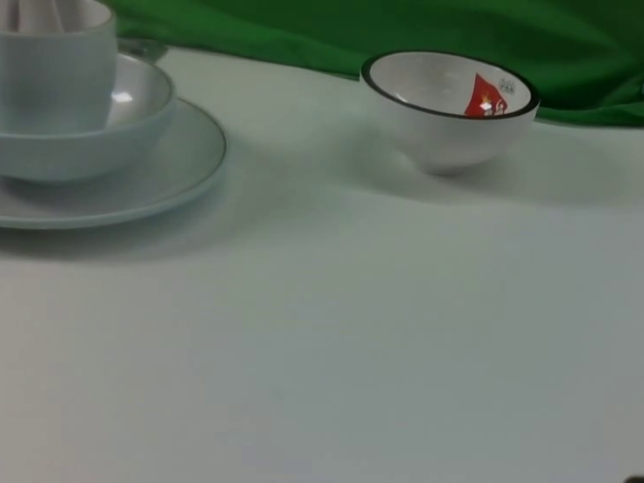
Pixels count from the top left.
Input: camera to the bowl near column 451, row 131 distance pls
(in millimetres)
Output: 461 mm
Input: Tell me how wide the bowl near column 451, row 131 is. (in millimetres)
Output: 99 mm
